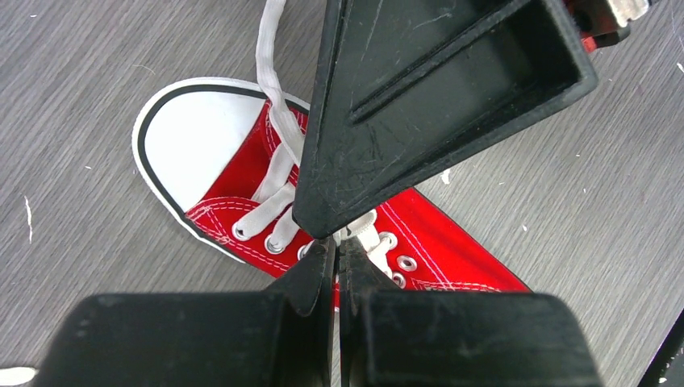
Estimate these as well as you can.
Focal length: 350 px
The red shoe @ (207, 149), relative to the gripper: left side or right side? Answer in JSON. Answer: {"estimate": "left"}
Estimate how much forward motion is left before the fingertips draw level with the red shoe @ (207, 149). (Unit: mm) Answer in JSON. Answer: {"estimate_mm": 37}
